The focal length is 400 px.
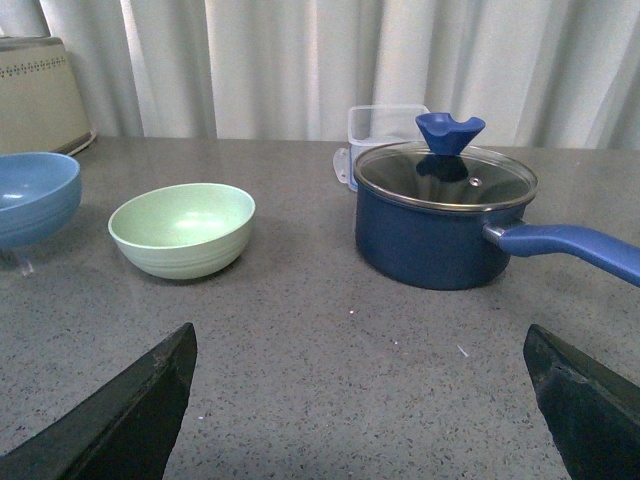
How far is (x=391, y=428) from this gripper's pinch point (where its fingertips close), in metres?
0.180

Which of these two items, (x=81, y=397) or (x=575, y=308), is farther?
(x=575, y=308)

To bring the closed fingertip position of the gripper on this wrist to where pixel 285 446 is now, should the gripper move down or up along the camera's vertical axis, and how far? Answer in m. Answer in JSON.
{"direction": "down", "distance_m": 0.100}

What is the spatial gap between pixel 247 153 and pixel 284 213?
25.6 cm

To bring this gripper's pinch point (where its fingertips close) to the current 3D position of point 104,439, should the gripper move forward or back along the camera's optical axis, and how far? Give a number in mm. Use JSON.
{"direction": "back", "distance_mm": 37}

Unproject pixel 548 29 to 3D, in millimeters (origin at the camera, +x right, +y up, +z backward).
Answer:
(383, 362, -662)

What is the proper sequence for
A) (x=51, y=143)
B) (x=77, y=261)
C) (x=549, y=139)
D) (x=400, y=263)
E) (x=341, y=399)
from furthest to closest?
(x=549, y=139) → (x=51, y=143) → (x=77, y=261) → (x=400, y=263) → (x=341, y=399)

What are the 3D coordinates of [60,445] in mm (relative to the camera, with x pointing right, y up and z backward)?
(-40, -31, -61)

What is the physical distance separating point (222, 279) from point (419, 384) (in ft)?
0.679

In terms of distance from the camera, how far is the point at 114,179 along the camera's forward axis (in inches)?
24.24

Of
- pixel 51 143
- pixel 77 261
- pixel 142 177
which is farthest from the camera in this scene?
pixel 51 143

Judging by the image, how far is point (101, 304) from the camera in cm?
35.5

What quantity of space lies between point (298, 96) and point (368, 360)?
601 mm

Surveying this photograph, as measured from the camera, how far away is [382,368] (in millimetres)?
292

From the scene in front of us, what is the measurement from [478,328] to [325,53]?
56.4 centimetres

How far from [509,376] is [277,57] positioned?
0.667 meters

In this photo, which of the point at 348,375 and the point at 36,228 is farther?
the point at 36,228

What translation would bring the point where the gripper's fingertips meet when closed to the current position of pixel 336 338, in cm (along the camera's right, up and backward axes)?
(0.5, -5.2, -21.8)

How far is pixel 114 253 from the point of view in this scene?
1.403 ft

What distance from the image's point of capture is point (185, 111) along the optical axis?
786 millimetres

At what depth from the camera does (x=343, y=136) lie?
77.7 centimetres

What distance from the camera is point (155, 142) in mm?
779

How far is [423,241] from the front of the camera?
0.346 metres

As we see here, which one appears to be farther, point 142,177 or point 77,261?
point 142,177

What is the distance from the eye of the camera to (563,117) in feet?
2.457

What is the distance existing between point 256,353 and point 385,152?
25.5 cm

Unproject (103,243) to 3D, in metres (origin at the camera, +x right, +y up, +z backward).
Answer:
(-0.245, 0.002, -0.446)
